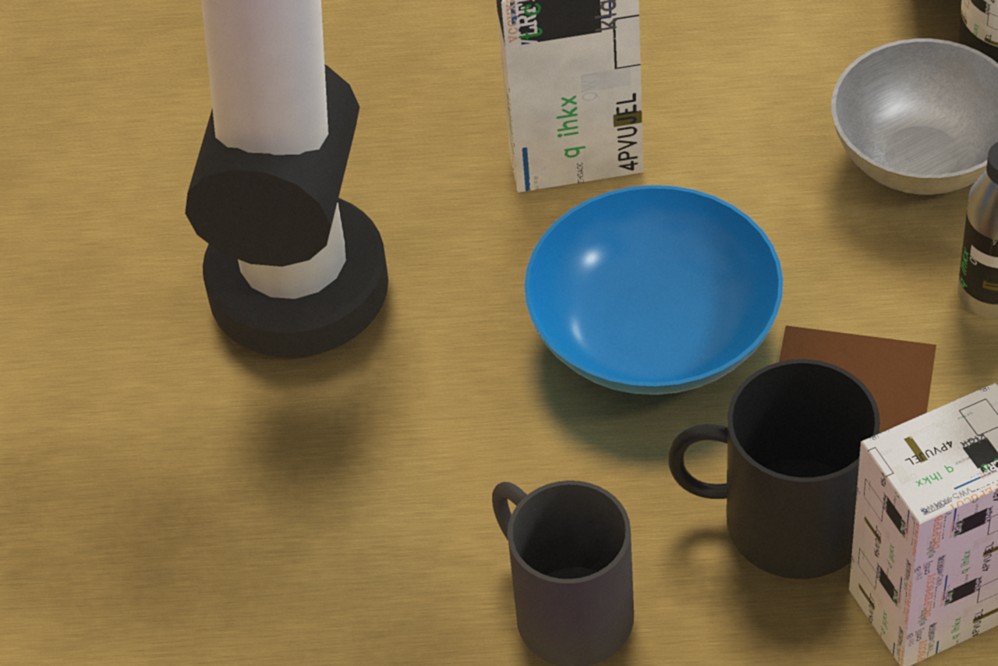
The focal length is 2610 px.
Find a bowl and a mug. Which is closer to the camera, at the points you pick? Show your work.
Bowl: at (918, 114), depth ≈ 186.4 cm
Mug: at (568, 549), depth ≈ 163.3 cm
Depths: 163.3 < 186.4
Answer: mug
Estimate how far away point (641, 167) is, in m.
1.849
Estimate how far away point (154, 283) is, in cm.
181.9
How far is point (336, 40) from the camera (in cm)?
195.3
